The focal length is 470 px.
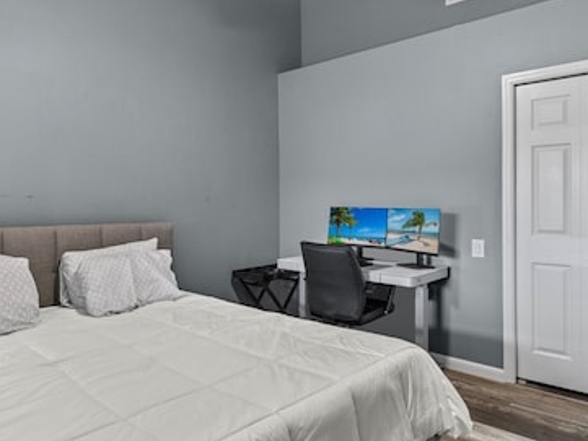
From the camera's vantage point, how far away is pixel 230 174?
419 cm

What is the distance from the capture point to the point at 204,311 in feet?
8.56

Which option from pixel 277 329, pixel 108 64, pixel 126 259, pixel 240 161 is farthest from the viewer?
pixel 240 161

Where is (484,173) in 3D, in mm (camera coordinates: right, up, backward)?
(1358, 342, -3419)

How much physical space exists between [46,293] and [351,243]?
7.56 ft

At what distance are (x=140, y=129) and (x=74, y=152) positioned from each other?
0.55 meters

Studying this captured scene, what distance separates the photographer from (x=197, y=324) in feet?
7.76

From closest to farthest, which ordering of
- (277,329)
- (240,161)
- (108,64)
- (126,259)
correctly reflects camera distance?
(277,329), (126,259), (108,64), (240,161)

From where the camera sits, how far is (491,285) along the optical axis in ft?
11.2

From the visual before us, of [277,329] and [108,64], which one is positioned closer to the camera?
[277,329]

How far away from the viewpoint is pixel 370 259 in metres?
3.90

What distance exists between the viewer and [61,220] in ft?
10.3

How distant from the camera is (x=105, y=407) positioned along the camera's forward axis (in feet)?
4.63

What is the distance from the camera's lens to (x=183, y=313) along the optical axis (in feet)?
8.48

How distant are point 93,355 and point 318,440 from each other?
1.01m

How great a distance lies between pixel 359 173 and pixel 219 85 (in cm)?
145

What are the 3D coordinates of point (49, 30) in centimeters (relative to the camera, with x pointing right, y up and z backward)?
(-165, 129, -304)

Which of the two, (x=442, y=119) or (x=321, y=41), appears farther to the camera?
(x=321, y=41)

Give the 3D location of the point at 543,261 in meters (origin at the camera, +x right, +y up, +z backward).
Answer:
(1.66, -0.27, -3.23)

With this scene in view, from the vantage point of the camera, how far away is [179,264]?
384 centimetres

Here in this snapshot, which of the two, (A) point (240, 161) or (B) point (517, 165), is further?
(A) point (240, 161)

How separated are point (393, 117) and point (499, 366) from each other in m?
2.03

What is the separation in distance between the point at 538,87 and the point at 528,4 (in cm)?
69
